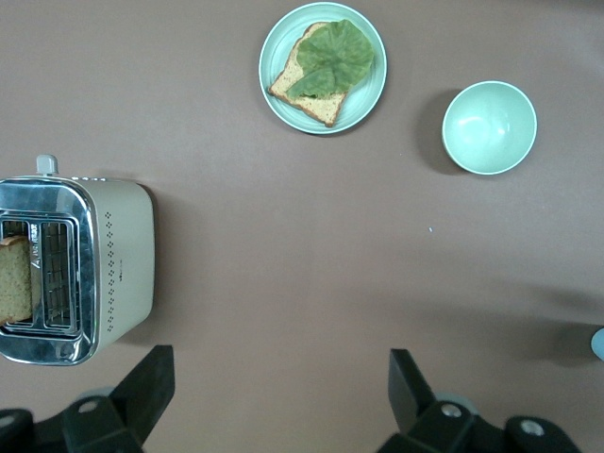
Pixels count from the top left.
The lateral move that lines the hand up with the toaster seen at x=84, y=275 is 10.7 in to the left.
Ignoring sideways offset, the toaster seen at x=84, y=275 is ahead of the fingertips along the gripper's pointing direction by 11.7 in.
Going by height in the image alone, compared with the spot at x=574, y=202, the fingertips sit lower.
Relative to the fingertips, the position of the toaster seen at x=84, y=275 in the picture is higher.
